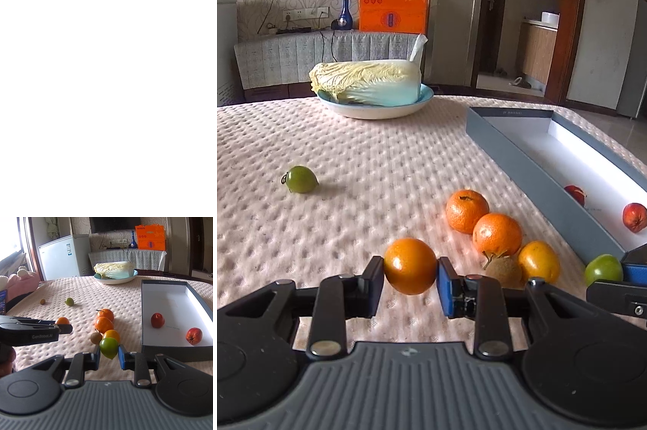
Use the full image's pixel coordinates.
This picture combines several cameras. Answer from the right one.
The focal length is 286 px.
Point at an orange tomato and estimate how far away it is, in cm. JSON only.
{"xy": [410, 266], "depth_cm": 14.3}
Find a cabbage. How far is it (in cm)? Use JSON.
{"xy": [370, 80], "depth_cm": 43.0}
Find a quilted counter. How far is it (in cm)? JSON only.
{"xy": [297, 248], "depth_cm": 21.4}
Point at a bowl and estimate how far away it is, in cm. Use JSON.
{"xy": [373, 111], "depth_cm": 39.9}
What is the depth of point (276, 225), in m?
0.233
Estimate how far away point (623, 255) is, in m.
0.170
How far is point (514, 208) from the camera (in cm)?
27.6
